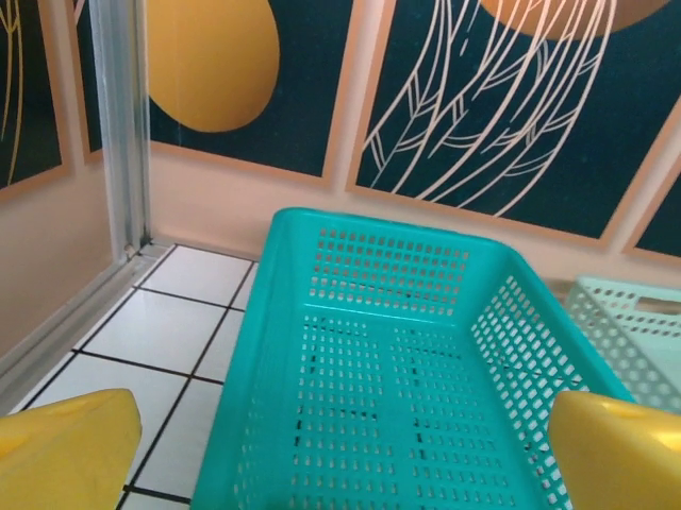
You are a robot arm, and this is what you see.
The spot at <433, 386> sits 15.6 inches from the camera.
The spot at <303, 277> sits 17.6 inches from the camera.
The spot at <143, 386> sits 13.4 inches from the camera.
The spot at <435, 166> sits 19.3 inches from the camera.
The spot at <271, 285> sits 12.7 inches from the camera.
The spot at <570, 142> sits 18.2 inches from the camera.
